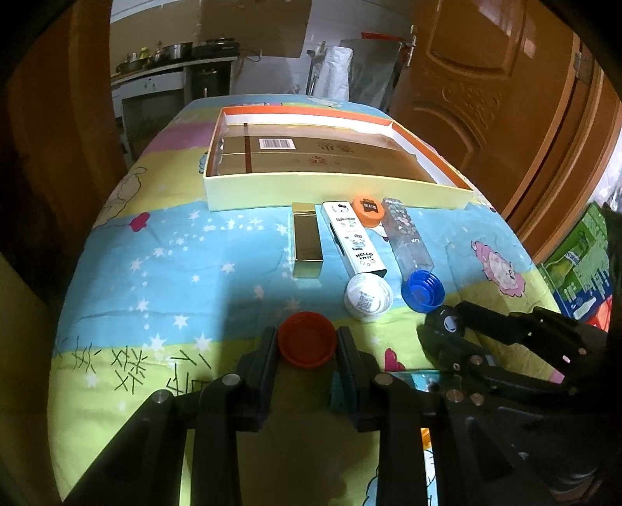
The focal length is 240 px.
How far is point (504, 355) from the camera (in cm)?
13.7
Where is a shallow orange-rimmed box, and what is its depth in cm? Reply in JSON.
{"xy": [282, 187], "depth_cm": 18.1}
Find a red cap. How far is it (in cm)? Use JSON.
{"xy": [307, 336], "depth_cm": 11.9}
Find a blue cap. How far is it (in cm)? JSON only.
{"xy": [422, 290], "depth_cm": 16.1}
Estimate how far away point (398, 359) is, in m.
0.131
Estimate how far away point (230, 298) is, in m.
0.139
